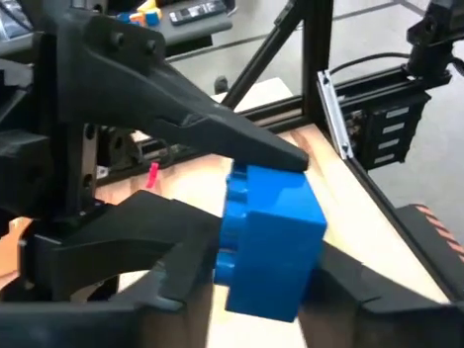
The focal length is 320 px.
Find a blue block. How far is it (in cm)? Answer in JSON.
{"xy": [274, 222], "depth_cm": 7.5}
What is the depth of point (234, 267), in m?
0.079
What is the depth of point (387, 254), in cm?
41.3
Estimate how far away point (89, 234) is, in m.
0.114
